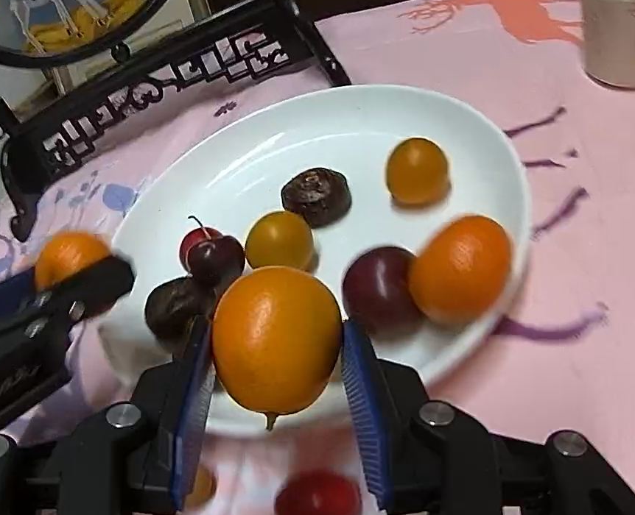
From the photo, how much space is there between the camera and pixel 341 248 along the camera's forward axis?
259 mm

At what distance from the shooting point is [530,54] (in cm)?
33.6

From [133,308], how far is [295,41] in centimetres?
31.7

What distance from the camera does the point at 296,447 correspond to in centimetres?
19.4

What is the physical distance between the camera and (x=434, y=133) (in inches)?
10.94

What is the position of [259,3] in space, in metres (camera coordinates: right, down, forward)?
(-0.054, -0.249, 0.392)

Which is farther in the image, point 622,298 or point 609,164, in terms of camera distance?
point 609,164

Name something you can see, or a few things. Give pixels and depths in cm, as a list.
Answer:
- white ceramic plate (288, 125): 33.5 cm

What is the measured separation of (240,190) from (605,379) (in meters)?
0.264

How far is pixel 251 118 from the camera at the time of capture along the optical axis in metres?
0.338

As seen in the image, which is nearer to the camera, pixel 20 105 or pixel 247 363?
pixel 247 363

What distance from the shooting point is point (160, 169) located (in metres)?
0.403

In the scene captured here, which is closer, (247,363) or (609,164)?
(247,363)

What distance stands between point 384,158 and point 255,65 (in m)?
0.228

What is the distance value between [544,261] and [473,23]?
0.307 meters

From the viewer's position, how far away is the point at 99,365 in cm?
26.0

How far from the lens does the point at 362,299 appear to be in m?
0.195

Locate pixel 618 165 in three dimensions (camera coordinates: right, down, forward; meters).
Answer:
(0.186, -0.051, 0.230)
